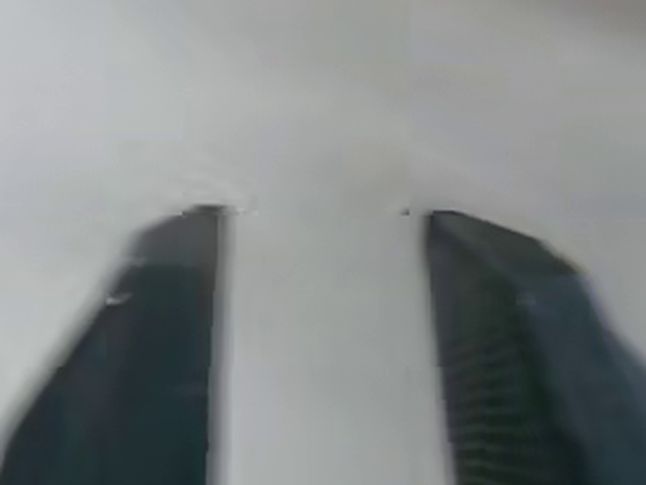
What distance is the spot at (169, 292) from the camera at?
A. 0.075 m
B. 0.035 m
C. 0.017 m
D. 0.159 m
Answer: A
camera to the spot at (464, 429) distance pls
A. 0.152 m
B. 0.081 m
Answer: B
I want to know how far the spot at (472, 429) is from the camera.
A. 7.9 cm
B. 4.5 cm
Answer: A
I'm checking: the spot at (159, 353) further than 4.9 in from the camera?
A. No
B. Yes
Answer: A
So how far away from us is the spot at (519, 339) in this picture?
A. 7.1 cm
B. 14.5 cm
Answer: A
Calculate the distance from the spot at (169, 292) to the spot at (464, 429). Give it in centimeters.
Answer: 2.8 cm
